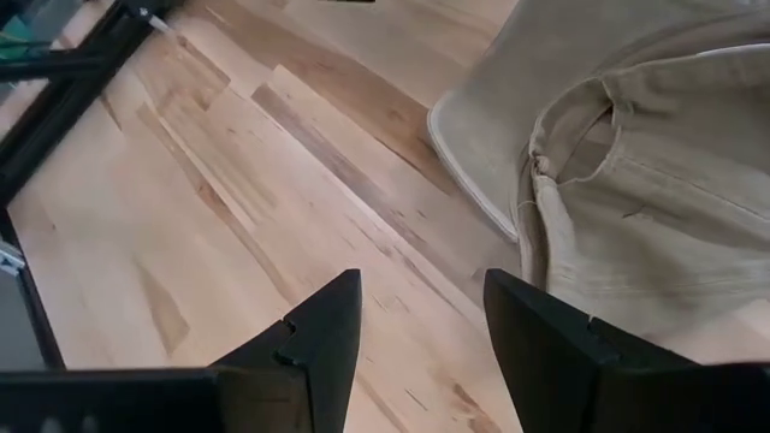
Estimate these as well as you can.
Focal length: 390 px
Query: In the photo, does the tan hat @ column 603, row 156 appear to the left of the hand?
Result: no
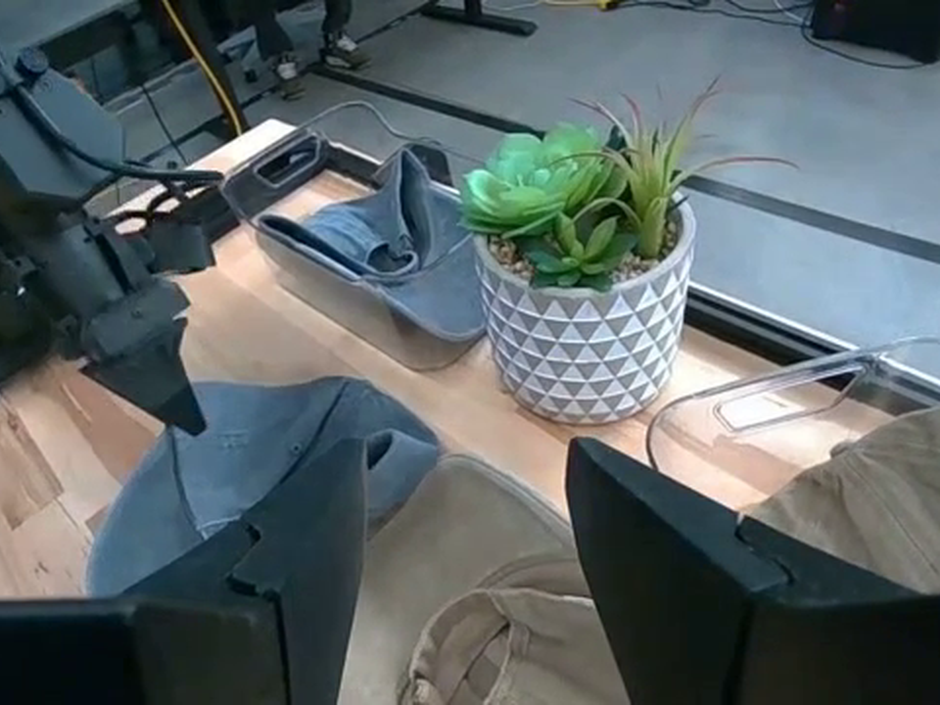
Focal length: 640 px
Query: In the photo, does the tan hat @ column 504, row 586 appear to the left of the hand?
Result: no
